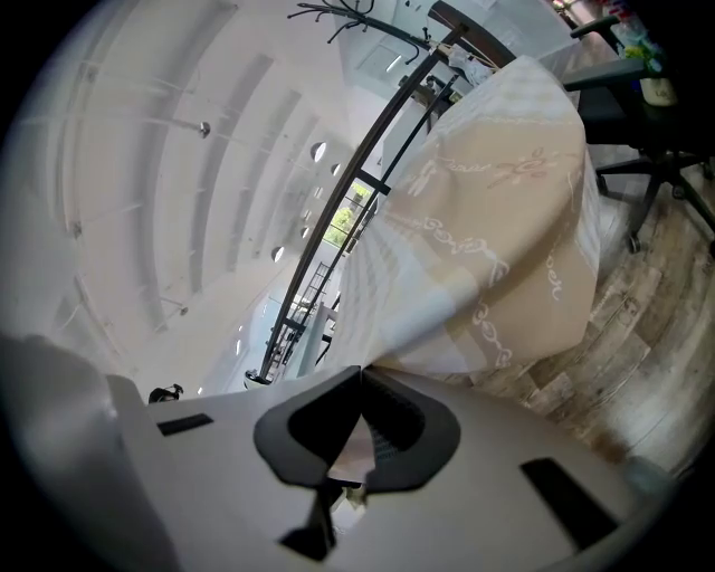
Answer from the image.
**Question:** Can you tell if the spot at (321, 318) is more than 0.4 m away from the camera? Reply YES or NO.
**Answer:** YES.

